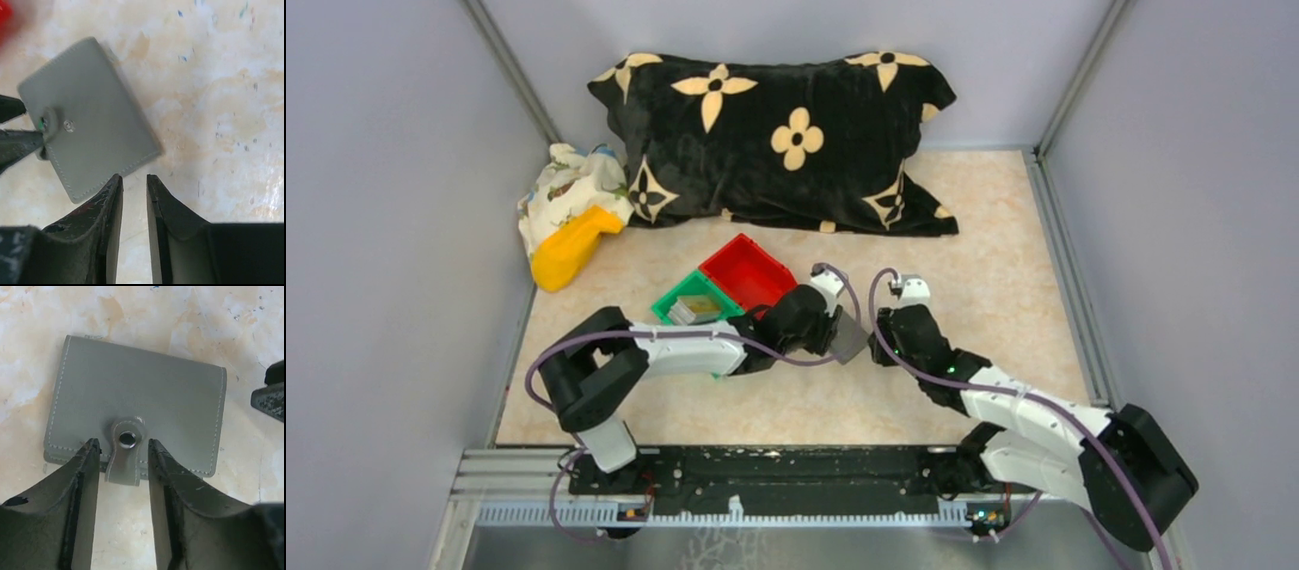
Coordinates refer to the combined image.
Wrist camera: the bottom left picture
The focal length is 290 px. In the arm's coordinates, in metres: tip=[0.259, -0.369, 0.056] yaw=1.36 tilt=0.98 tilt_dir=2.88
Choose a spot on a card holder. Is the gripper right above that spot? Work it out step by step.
Card holder: at (136, 392)
Spot straight below the gripper: (118, 445)
Gap right in the image: about 0.010 m
Gap up in the image: about 0.032 m
Image right, in the arm's axes = (cos(yaw), sin(yaw)) = (cos(1.36), sin(1.36)) = (0.209, 0.978)
Image up, in the arm's axes = (-sin(yaw), cos(yaw)) = (-0.978, 0.209)
Move = gap right * image right + gap up * image up = 0.010 * (0.209, 0.978) + 0.032 * (-0.978, 0.209) = (-0.029, 0.016) m
Target = tip + move = (0.259, -0.369) + (-0.029, 0.016) = (0.230, -0.353) m
Length of the move = sqrt((-0.029)^2 + 0.016^2) = 0.033 m
Lined up (within 0.02 m)? 0.033 >= 0.02, so no
